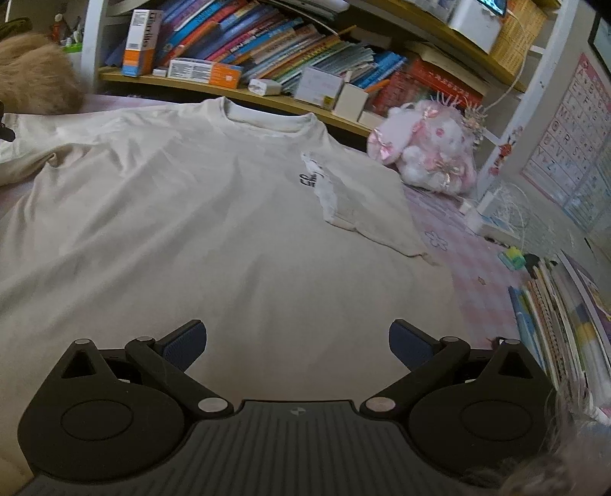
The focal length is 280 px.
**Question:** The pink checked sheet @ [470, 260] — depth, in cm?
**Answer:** 39.5

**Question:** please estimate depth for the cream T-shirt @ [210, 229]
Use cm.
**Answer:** 25.7

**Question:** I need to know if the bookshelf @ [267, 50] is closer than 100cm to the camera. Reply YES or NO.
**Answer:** YES

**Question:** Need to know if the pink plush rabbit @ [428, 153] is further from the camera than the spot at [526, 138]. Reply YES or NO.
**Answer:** NO

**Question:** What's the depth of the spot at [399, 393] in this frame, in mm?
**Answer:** 61

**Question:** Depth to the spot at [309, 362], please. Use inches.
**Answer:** 7.8

